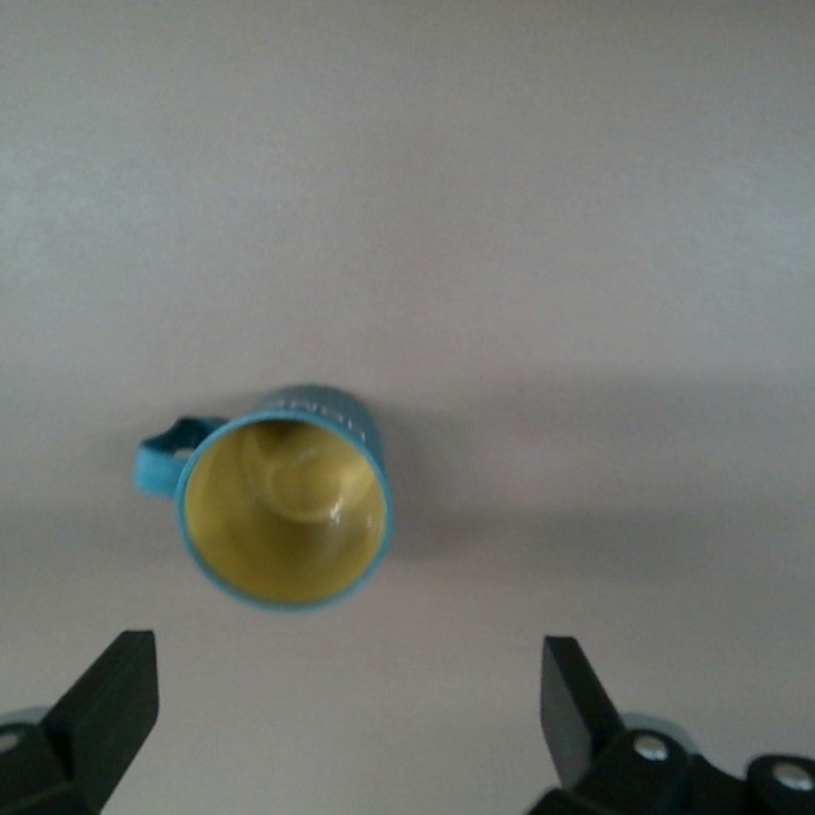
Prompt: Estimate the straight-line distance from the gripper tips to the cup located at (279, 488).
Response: 19.3cm

